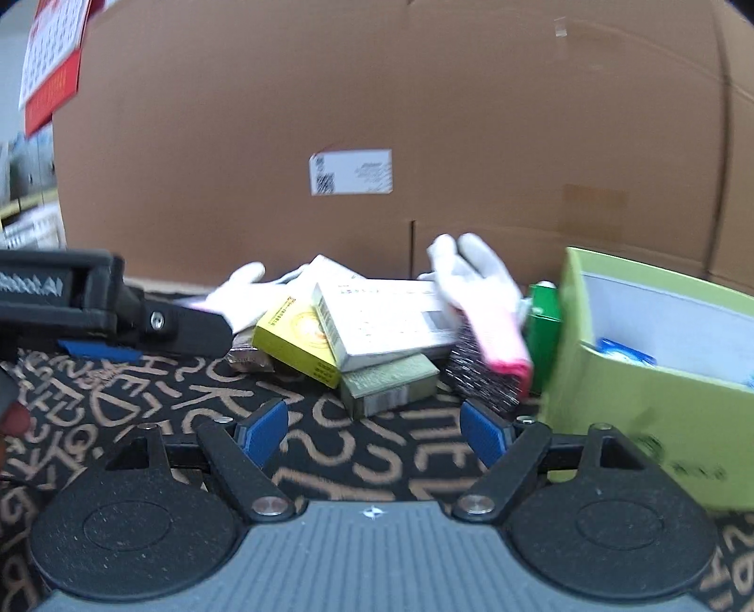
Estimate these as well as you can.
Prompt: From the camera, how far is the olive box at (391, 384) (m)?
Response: 0.220 m.

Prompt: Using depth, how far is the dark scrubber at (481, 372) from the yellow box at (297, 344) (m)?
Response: 0.122 m.

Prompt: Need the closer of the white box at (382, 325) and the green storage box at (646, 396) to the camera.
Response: The green storage box.

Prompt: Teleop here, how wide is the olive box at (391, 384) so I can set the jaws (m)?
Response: 0.030 m.

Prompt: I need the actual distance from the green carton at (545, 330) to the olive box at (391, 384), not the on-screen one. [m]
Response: 0.109 m.

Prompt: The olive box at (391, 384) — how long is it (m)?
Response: 0.067 m.

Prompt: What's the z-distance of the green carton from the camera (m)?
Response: 0.217 m.

